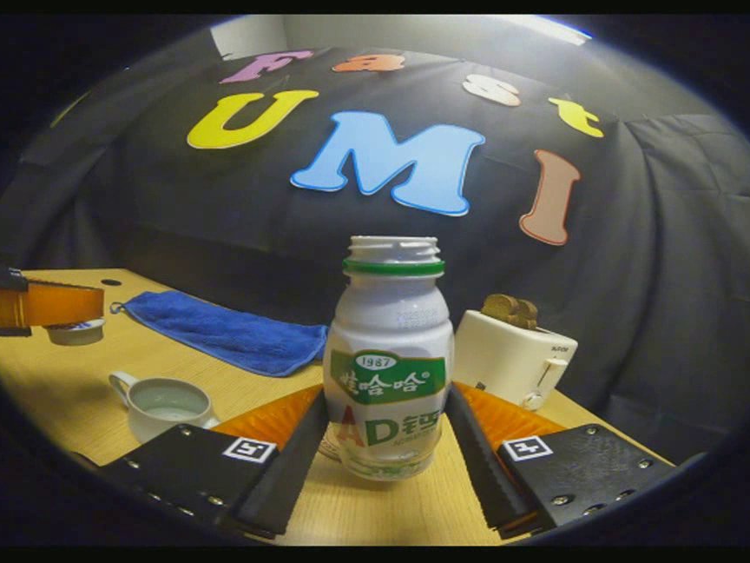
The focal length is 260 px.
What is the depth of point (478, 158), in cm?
46.2
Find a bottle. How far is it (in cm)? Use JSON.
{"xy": [391, 334], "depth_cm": 10.4}
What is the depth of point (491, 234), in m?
0.502
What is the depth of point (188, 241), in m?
0.538
